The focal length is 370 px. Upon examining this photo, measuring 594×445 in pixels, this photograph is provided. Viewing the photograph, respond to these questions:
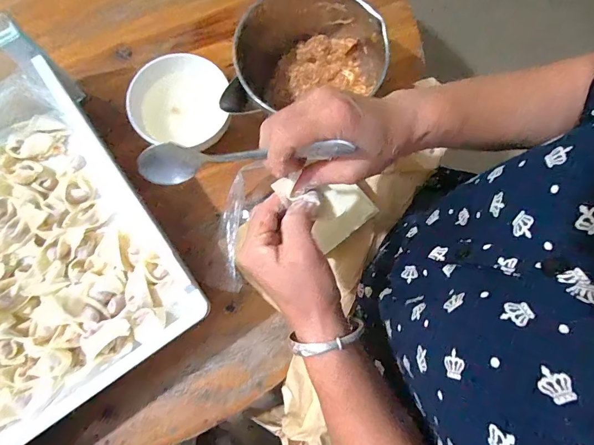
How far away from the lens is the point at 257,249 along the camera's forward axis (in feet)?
0.904

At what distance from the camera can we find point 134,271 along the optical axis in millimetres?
397

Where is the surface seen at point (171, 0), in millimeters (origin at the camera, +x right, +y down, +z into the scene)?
(-174, -309, 511)

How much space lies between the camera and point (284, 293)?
0.867 feet

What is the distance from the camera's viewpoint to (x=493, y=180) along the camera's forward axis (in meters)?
0.265

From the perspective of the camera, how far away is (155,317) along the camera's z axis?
366mm

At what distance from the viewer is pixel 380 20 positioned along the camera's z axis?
1.285 ft

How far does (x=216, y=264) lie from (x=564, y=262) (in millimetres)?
346

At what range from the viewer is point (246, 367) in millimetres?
408

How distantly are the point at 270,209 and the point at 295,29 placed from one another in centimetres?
29.8

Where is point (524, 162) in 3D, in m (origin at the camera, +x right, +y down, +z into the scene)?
(0.149, -0.040, 0.242)

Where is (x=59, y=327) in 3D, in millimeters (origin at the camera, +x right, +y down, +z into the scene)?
(-252, 111, 390)

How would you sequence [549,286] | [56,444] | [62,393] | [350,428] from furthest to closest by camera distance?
[56,444] → [62,393] → [350,428] → [549,286]

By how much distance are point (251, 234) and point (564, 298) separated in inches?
7.80

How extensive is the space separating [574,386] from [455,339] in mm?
56

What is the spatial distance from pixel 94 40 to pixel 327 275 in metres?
0.471

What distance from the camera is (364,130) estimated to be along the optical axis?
0.807 feet

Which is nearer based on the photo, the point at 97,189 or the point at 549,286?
the point at 549,286

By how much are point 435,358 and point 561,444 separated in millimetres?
72

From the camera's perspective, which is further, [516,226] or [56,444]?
[56,444]

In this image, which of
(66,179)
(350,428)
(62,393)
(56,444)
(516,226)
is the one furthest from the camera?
(66,179)

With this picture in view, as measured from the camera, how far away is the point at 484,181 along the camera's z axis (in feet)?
0.916

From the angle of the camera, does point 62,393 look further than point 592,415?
Yes
